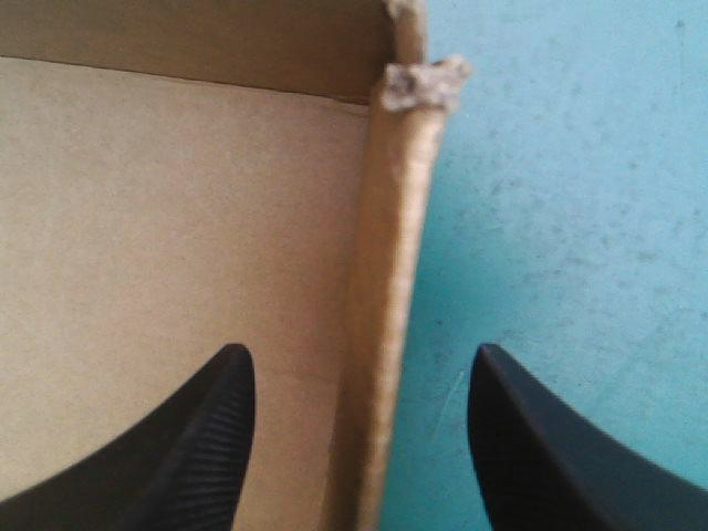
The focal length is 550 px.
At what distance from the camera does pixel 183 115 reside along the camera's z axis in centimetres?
17.8

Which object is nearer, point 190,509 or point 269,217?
point 190,509

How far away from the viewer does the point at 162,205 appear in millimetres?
182

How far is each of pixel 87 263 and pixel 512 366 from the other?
0.476ft

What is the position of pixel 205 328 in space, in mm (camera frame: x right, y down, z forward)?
(-50, 30, 186)

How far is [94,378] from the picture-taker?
7.49 inches

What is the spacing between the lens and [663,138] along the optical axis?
0.545 feet

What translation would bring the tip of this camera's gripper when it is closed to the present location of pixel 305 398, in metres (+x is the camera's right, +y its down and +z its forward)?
(-0.017, 0.022, 0.063)

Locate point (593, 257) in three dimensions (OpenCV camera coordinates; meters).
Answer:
(0.075, 0.005, 0.172)

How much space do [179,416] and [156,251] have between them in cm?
10.6

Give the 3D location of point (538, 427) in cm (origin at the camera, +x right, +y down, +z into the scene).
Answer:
(2.9, 2.9, 8.5)

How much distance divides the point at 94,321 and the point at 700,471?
206 mm

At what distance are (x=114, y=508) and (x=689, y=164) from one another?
17.3 centimetres

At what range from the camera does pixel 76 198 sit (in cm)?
18.4

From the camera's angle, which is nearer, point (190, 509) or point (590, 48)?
point (190, 509)

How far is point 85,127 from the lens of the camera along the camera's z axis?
0.595 feet

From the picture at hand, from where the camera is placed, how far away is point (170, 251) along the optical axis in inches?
7.22

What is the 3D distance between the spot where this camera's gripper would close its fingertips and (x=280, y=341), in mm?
67

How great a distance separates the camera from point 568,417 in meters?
0.088

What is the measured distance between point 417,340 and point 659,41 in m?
0.116

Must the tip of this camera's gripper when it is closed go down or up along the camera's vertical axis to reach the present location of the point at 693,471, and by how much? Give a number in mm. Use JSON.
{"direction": "down", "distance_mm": 43}

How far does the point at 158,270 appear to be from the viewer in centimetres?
18.4

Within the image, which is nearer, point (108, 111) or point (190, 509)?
point (190, 509)

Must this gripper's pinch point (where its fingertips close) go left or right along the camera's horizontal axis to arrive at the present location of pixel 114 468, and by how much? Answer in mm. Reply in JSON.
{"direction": "left", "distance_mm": 33}

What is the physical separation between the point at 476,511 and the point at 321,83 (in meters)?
0.148
